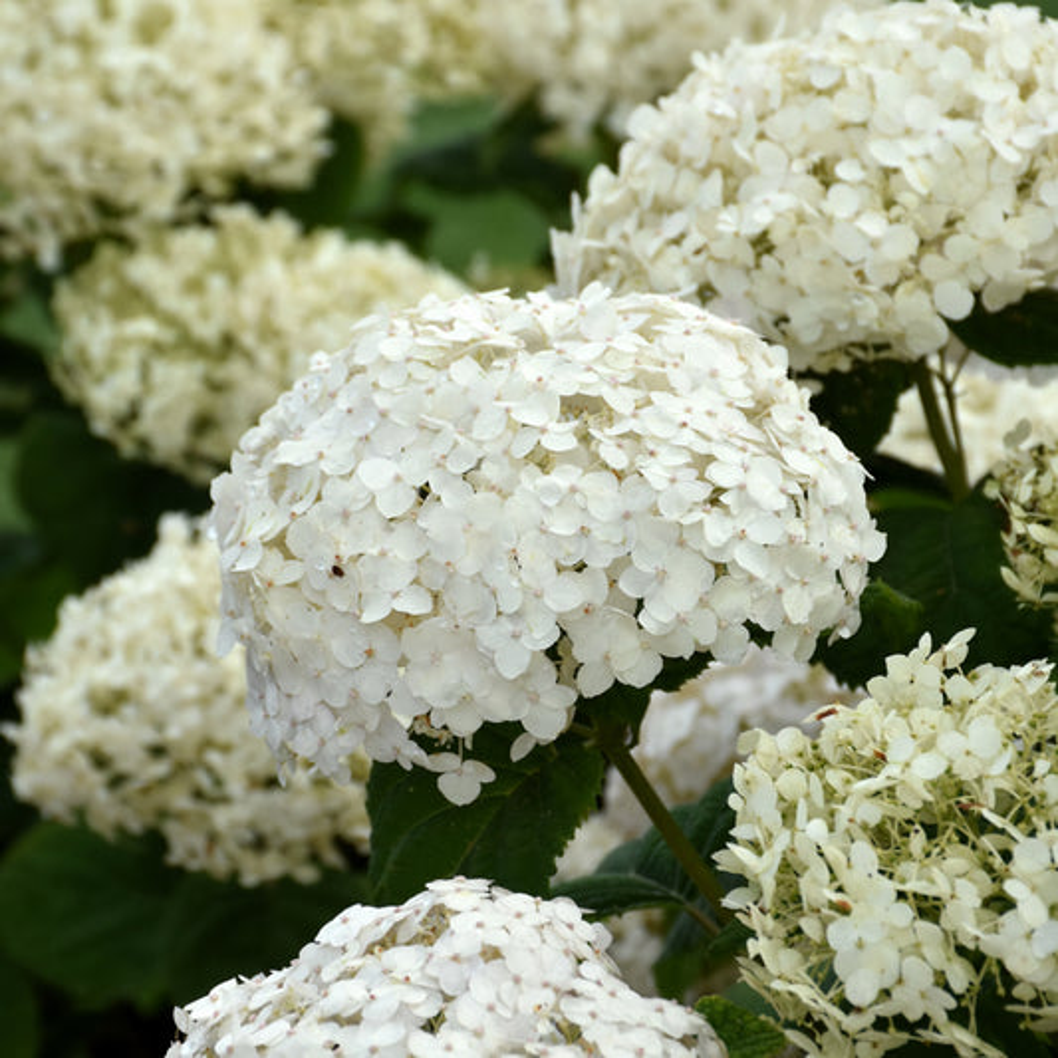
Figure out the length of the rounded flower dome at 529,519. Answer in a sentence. Based on the photo, the length of the rounded flower dome at 529,519 is estimated at 16.9 cm.
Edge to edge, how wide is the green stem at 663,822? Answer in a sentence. The green stem at 663,822 measures 0.6 cm across.
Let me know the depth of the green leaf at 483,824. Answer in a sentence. Relative to the camera, the green leaf at 483,824 sits at a depth of 81.4 cm.
